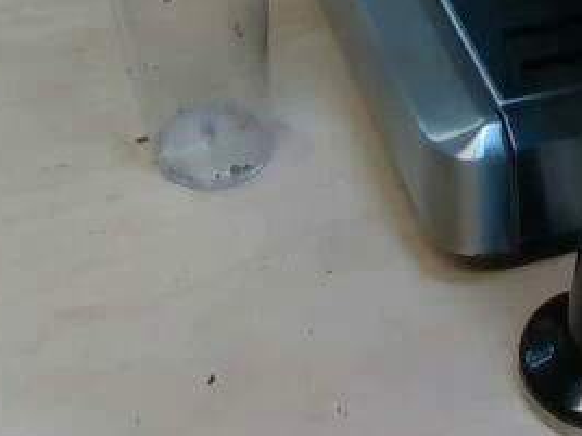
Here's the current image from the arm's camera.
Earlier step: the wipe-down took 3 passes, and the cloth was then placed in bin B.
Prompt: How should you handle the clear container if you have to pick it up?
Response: I should grip its sides gently and keep it upright, since it may be breakable.

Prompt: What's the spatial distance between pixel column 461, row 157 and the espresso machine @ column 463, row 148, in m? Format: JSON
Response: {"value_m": 0.003}

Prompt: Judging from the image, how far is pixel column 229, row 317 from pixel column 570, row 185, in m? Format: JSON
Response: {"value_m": 0.111}

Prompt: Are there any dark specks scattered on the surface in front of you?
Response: Yes, there are a few small dark specks scattered on it.

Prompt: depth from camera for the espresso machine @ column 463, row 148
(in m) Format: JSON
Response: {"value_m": 0.380}

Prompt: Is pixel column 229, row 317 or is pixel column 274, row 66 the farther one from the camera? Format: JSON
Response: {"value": "pixel column 274, row 66"}

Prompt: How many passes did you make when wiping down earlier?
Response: I made 3 passes during the wipe-down.

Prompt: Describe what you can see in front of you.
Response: I see a pale wooden surface with a clear, see-through container standing on it near the top left. On the right is part of a silver and black machine that looks like an espresso machine, with a shiny black round-based object below it. A few dark bits are scattered over the wood.

